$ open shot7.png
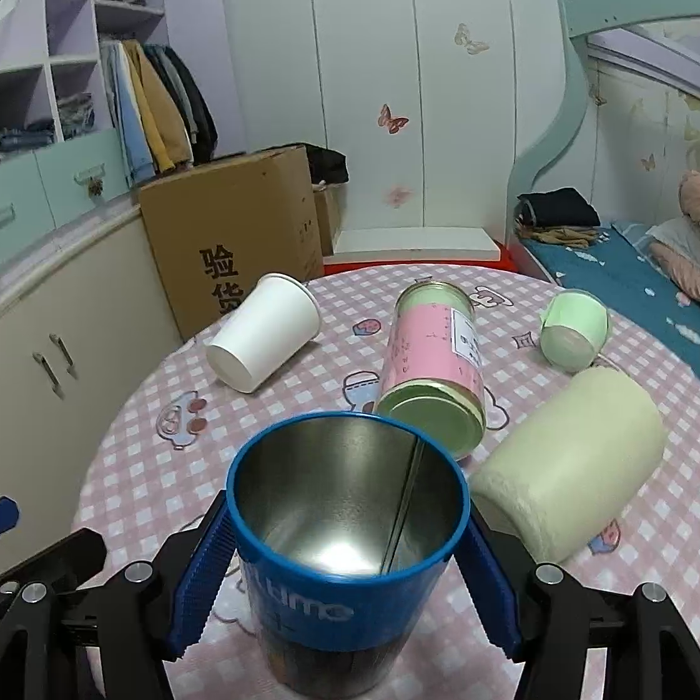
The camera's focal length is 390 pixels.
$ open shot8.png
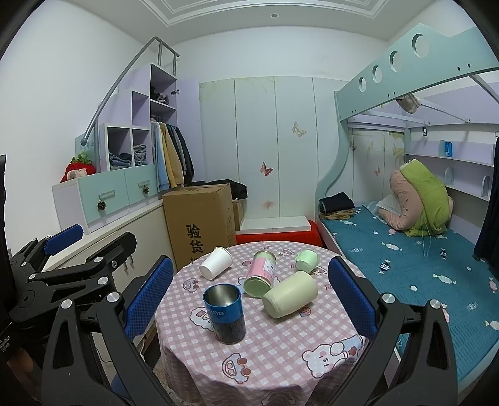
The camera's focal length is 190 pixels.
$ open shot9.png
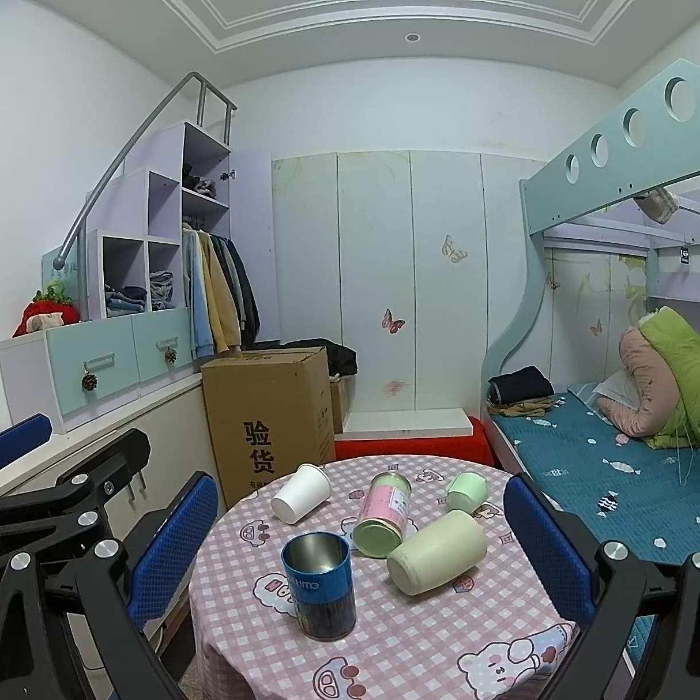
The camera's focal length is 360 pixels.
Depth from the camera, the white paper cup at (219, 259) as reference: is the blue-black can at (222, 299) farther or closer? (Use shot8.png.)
closer
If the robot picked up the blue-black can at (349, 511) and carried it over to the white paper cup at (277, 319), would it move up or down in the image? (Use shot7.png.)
up
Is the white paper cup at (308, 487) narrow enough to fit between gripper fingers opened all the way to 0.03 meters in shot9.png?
no
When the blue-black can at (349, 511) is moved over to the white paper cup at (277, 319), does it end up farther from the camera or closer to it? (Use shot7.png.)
farther
